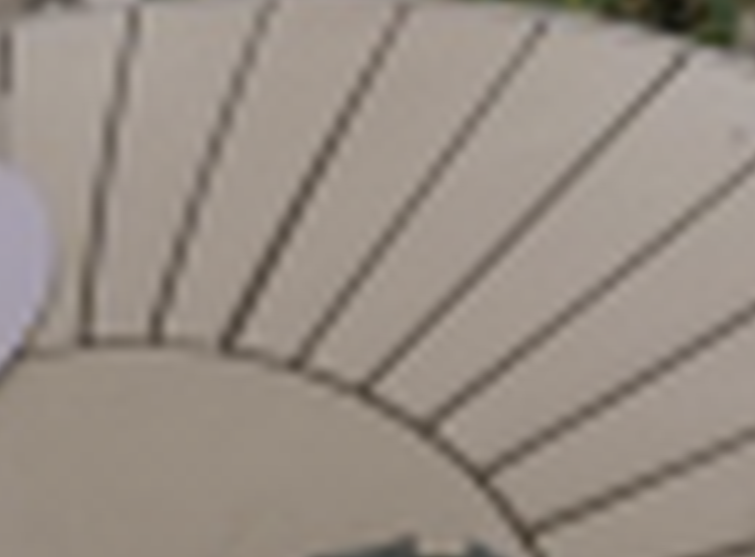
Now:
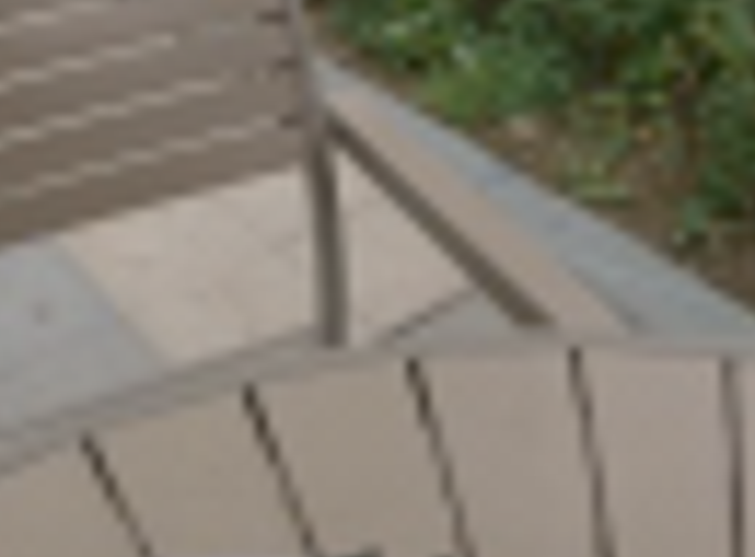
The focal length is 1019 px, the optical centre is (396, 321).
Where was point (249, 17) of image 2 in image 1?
out of view
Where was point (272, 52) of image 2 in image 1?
out of view
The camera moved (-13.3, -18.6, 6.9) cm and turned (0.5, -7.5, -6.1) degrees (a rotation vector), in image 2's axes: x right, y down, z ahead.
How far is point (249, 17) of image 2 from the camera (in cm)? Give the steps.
Same point in image 1: out of view, so can't triangulate
Estimated depth ≈ 86.5 cm
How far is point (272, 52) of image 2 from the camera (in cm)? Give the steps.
Same point in image 1: out of view, so can't triangulate
Estimated depth ≈ 88.3 cm
